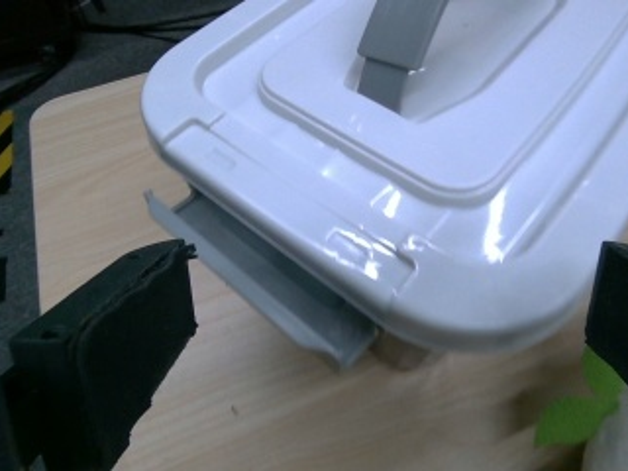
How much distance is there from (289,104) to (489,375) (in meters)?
0.175

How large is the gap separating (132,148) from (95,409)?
1.001 ft

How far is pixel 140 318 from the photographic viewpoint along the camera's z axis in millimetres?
74

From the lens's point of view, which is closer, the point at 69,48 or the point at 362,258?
the point at 362,258

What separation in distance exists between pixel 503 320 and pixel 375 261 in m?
0.036

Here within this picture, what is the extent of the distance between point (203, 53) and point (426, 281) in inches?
4.79

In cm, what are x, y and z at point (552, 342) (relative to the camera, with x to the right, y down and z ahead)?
(13.4, 6.0, 22.7)

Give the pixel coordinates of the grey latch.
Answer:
(263,281)

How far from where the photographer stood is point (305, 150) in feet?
0.469

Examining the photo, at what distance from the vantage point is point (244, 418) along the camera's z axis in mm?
224

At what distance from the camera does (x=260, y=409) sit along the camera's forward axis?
0.741 ft

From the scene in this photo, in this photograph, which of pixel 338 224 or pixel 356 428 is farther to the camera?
pixel 356 428

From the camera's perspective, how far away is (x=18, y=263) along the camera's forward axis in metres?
1.049

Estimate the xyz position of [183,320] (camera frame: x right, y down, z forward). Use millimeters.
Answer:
(-26, 17, 87)

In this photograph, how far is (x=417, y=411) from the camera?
0.217 metres

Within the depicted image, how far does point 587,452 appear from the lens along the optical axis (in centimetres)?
16.6

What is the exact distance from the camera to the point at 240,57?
171 millimetres

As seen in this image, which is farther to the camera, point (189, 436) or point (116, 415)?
point (189, 436)
